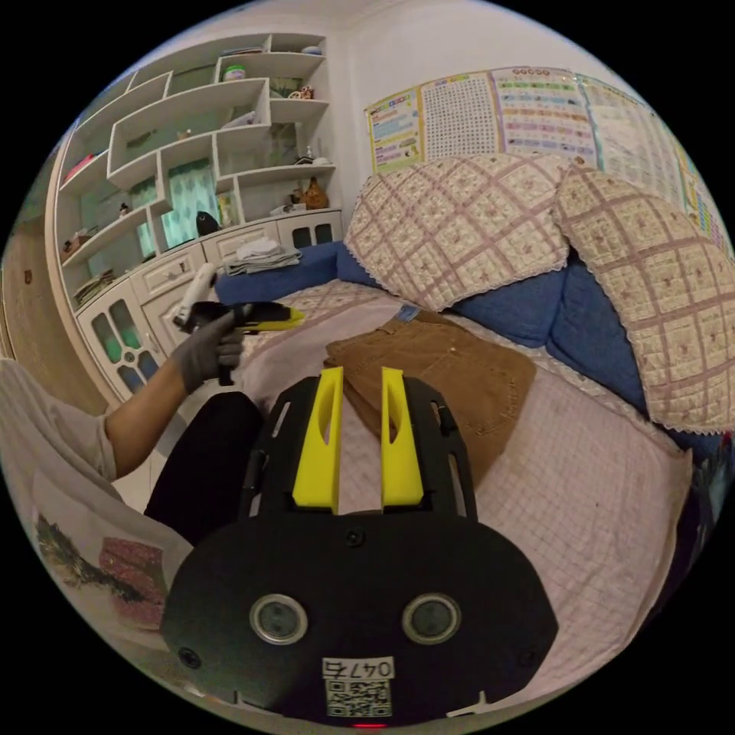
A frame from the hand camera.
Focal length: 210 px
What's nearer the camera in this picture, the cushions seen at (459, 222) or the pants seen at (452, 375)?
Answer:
the pants
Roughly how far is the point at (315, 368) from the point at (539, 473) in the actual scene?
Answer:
approx. 56.1 centimeters
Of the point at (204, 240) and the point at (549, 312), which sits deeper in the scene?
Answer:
the point at (204, 240)
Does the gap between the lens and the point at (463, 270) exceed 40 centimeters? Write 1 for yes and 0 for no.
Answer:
1
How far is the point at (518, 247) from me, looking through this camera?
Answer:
approx. 50.3 centimeters
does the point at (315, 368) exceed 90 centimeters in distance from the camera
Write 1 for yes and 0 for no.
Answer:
0
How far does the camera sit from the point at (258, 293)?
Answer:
approx. 105.3 centimeters
